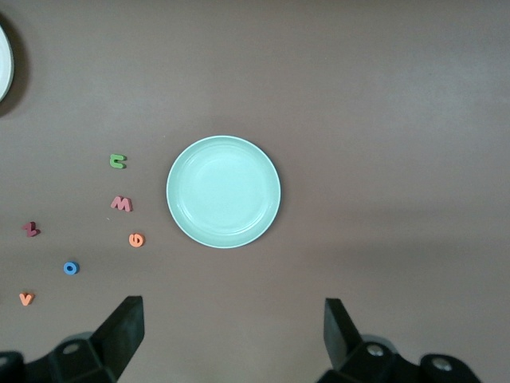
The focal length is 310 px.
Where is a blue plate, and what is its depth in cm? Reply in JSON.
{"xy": [224, 183], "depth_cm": 55.1}
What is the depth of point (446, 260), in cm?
56.9
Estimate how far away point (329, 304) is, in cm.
14.4
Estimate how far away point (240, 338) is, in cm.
60.7
